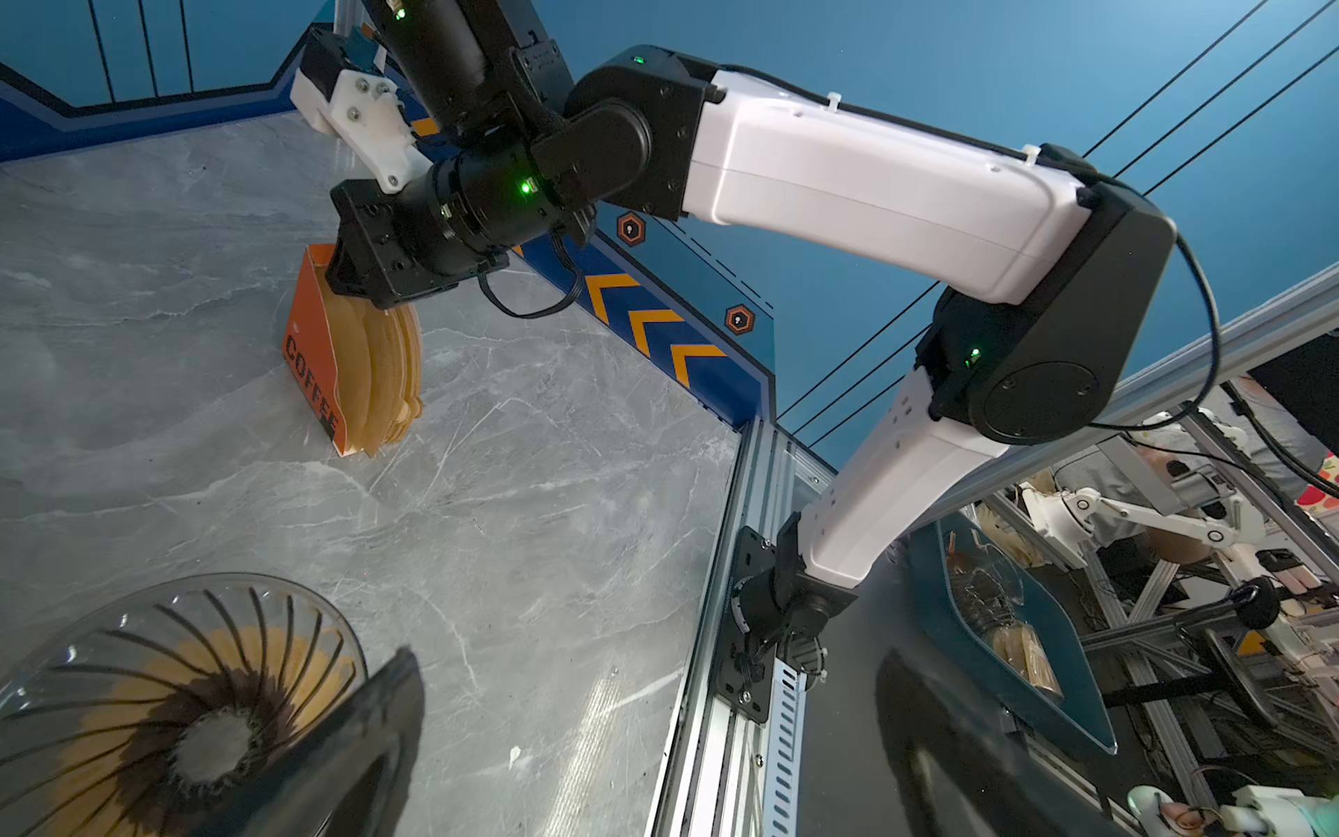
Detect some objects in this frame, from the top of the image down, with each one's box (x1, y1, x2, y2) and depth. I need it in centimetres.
1. orange coffee filter box: [283, 245, 422, 456], 37.0 cm
2. brown paper coffee filter: [317, 267, 372, 450], 36.2 cm
3. brown paper coffee filter: [363, 303, 407, 455], 39.2 cm
4. blue plastic bin: [909, 513, 1117, 760], 65.8 cm

